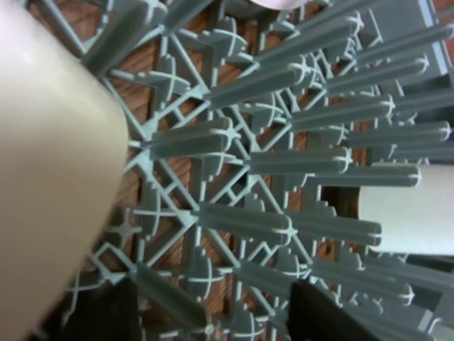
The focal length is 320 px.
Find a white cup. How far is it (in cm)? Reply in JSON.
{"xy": [435, 215], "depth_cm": 21.9}
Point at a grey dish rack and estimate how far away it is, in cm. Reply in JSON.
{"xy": [275, 158], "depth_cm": 20.4}
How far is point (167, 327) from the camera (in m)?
0.20
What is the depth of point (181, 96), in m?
0.20
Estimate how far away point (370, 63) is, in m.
0.29
